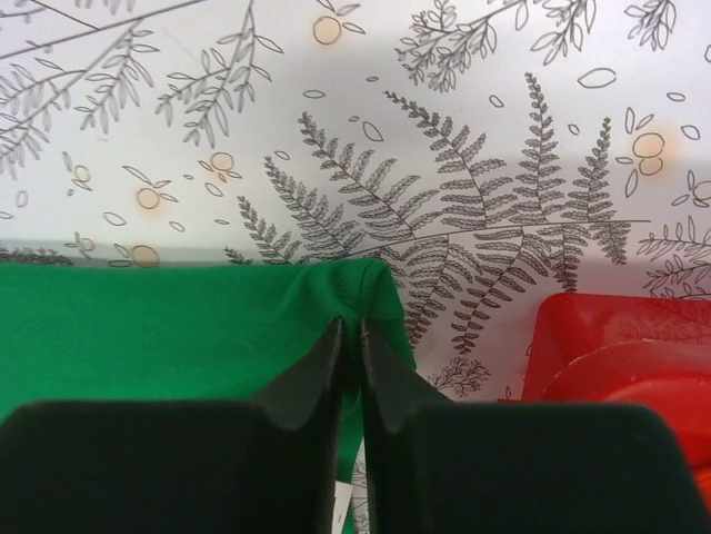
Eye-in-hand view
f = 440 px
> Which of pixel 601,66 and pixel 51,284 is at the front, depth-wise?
Pixel 601,66.
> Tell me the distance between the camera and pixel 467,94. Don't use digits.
One hundred thirty-six millimetres.
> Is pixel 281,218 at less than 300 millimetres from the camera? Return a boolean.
True
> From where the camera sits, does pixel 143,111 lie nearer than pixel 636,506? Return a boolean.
False
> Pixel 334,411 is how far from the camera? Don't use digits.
One hundred sixteen millimetres.
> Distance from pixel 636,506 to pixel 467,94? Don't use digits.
One hundred twenty-nine millimetres.
